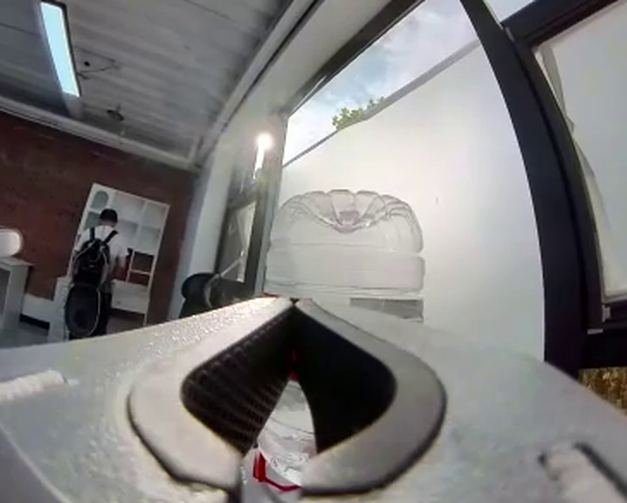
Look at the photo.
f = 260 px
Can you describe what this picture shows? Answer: A gripper points toward a clear plastic bottle near large windows, while a person wearing a backpack stands by white shelves and a brick wall in the background.
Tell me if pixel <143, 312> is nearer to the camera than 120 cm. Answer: No.
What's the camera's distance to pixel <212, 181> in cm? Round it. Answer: 257 cm.
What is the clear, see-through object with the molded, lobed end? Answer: It is a clear plastic bottle.
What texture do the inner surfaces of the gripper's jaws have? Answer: They have a dark, ridged texture.
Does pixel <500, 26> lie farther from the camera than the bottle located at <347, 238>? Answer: Yes.
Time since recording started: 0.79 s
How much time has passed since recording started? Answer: 0.79 s
